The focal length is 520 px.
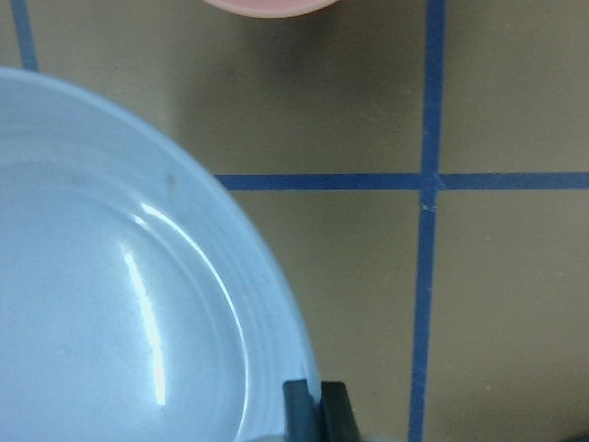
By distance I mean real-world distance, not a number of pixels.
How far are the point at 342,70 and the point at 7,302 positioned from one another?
206 mm

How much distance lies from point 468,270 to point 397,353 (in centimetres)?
7.3

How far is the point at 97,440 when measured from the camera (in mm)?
192

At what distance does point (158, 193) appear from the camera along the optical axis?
0.17 m

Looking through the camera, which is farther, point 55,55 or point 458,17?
point 55,55

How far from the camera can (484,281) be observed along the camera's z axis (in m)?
0.33

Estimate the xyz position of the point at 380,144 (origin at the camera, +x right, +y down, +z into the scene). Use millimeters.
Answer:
(50, -45, 305)

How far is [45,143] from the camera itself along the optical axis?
0.510 ft

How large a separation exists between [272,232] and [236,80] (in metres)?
0.10

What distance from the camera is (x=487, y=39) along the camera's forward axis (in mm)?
282

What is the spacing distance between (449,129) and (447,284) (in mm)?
96

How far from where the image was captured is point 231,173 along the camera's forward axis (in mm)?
319

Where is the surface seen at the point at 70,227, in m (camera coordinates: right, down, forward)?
(-0.074, 0.002, 0.169)

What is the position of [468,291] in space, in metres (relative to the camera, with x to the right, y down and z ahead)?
(0.108, 0.044, 0.328)

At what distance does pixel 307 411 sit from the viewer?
0.14 meters

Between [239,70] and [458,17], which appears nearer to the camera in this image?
[458,17]

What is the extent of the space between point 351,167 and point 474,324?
0.13 m

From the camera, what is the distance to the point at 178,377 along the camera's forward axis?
0.597 ft

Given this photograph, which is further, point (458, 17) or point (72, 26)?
point (72, 26)

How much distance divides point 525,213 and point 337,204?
0.11 metres

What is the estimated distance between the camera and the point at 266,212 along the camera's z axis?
0.33 metres

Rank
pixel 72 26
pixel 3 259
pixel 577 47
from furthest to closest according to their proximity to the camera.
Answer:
pixel 72 26
pixel 577 47
pixel 3 259

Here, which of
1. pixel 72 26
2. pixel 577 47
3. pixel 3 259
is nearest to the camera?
pixel 3 259
